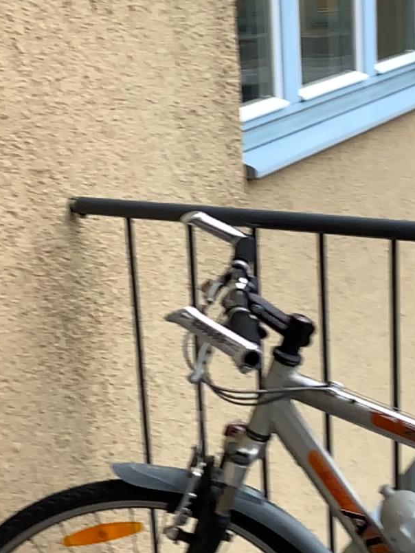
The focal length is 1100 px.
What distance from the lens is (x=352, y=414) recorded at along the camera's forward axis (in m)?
1.62

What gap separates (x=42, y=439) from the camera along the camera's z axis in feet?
6.76

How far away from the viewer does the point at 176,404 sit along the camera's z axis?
7.95 ft

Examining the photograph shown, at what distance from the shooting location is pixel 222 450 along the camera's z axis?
1.75 metres

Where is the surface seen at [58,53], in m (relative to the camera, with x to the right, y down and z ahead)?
(-0.27, -0.41, 1.99)

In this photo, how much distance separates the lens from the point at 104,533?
69.4 inches

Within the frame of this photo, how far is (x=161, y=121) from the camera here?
2.32 m

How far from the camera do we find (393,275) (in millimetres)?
2593

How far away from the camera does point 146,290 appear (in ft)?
7.93

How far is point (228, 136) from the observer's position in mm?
2585
